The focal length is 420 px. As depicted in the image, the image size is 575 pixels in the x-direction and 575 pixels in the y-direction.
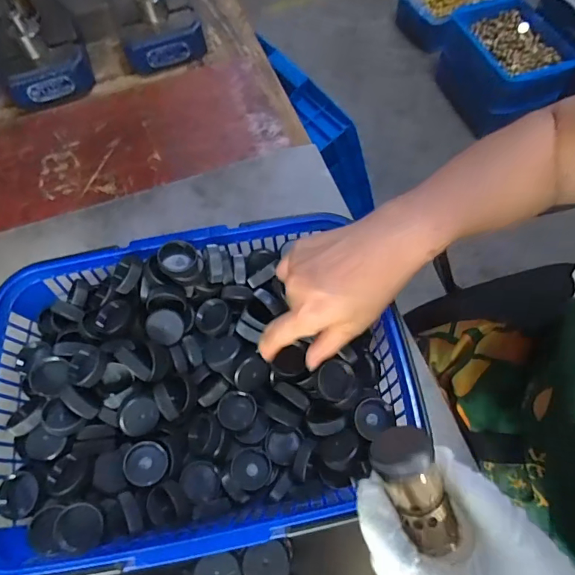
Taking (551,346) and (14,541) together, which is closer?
(14,541)

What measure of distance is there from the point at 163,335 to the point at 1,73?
536 millimetres

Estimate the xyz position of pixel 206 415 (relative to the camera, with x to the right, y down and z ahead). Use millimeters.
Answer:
(-74, 118, 382)

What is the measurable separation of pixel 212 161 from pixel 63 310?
29.1 centimetres

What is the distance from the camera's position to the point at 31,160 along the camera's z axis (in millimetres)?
588

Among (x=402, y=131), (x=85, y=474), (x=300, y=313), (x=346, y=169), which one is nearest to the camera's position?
(x=300, y=313)

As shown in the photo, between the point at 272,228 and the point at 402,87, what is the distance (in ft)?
3.982

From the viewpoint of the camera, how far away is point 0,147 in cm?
59.4

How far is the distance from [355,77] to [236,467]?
1.360 metres

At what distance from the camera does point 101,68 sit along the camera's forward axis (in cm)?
71.0

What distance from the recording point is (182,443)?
0.362 m

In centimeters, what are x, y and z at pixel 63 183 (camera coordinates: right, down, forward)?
(-29.0, -13.4, 56.3)

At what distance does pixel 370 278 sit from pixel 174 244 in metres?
0.196

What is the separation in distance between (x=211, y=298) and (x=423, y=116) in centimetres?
119.6

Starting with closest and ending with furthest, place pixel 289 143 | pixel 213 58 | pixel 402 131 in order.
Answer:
pixel 289 143
pixel 213 58
pixel 402 131

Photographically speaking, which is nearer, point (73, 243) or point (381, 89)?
point (73, 243)

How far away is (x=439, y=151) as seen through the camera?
4.336 feet

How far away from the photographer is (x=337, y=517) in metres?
0.285

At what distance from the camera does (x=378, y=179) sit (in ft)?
4.337

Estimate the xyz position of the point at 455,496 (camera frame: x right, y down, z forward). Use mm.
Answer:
(93, 115, 225)

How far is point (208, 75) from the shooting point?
641mm

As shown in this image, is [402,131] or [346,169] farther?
[402,131]

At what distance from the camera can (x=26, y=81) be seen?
24.79 inches
